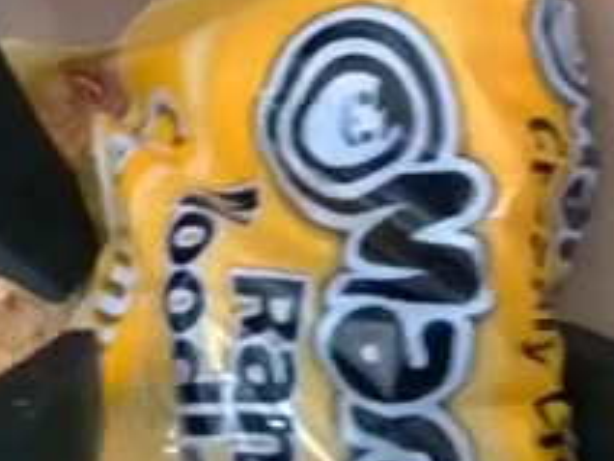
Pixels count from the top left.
From where the picture was taken, pixel (262,4) is about 9.6 cm away.
Pixel (548,131) is at a depth of 8.8 cm.
Pixel (160,192) appears at a camera distance of 9.9 cm.
Seen from the camera, pixel (102,360) lies at a depth of 10.3 cm.
